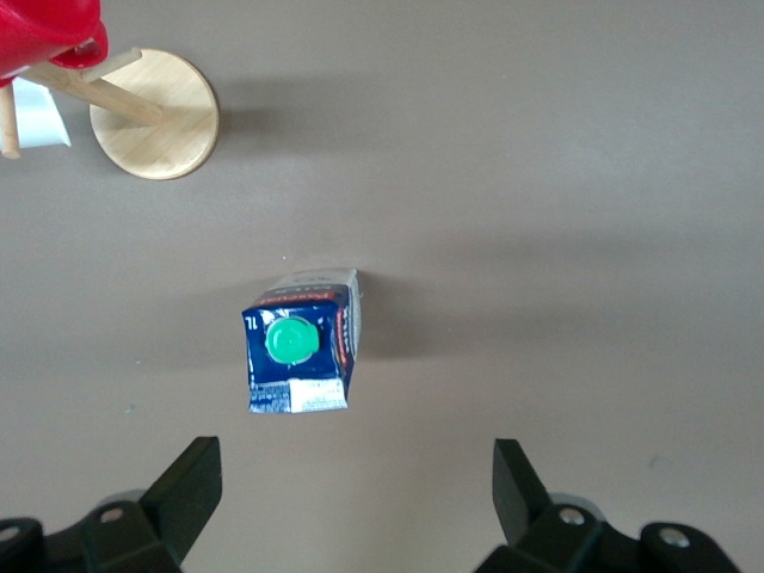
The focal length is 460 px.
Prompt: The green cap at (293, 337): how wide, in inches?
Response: 1.4 in

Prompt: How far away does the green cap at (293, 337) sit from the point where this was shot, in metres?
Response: 0.314 m

